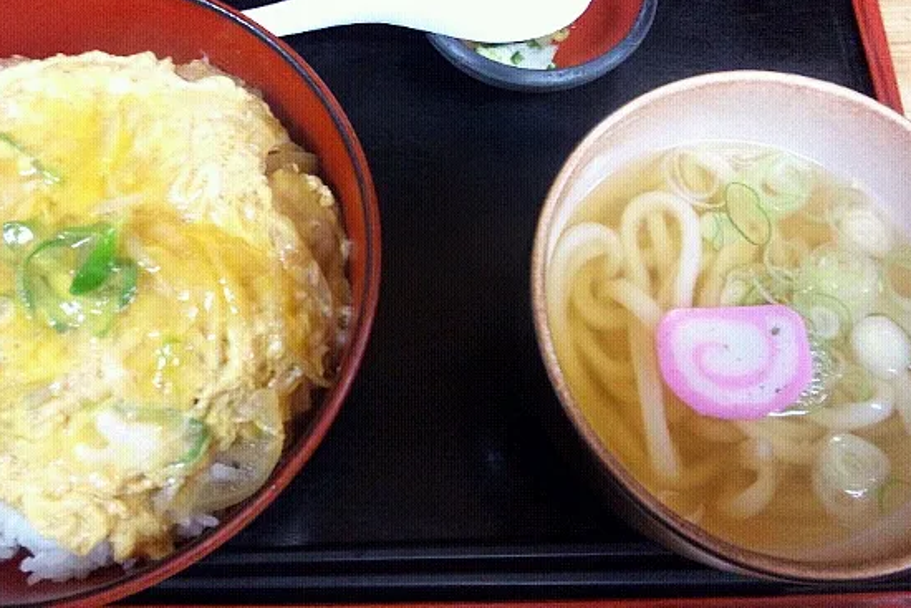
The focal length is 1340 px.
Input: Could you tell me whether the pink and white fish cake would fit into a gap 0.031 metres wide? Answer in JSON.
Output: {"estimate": false}
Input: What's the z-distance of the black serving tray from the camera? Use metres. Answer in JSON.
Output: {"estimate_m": 0.466}
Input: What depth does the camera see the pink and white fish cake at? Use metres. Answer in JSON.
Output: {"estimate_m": 0.409}
